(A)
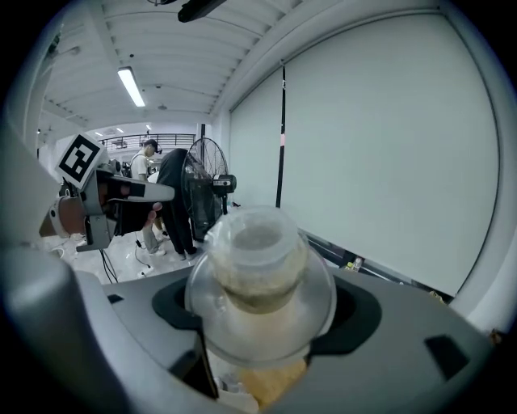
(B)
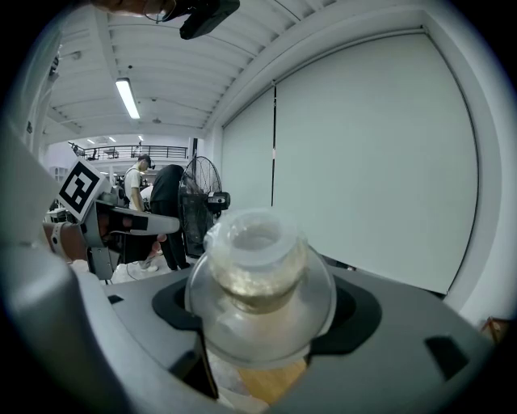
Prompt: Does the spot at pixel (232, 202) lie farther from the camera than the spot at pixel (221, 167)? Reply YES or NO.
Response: NO

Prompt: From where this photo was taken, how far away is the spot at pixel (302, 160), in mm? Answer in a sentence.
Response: The z-distance from the camera to the spot at pixel (302, 160) is 1062 millimetres.

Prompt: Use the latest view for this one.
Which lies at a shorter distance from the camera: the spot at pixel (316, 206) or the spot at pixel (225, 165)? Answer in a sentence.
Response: Comparing how far the spot at pixel (316, 206) and the spot at pixel (225, 165) are from the camera, the nearer is the spot at pixel (316, 206).

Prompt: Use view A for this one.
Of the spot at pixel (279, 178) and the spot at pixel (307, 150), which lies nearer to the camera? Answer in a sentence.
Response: Measured from the camera, the closer of the spot at pixel (279, 178) and the spot at pixel (307, 150) is the spot at pixel (307, 150).

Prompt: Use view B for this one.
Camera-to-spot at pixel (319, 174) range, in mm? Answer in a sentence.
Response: The camera depth at the spot at pixel (319, 174) is 946 millimetres.

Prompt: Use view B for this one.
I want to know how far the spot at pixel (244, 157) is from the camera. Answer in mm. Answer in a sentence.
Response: The camera sees the spot at pixel (244, 157) at a depth of 1838 millimetres.

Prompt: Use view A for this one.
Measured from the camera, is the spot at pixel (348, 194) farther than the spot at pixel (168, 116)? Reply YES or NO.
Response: NO

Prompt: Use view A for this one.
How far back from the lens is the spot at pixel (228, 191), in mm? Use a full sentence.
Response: The distance from the camera to the spot at pixel (228, 191) comes out to 1027 millimetres.

